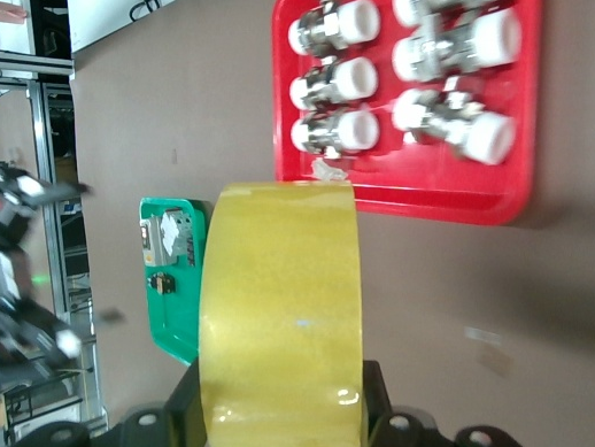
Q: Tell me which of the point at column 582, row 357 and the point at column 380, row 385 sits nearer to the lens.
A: The point at column 380, row 385.
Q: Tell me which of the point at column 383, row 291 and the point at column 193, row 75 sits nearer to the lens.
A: The point at column 383, row 291.
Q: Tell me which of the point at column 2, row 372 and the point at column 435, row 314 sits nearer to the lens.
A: The point at column 2, row 372.
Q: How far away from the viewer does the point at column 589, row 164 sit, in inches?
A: ~13.0 inches.
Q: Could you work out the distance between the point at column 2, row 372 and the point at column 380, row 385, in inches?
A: ~14.0 inches.
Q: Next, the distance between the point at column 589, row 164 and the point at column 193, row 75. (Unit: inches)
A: ~25.8 inches.
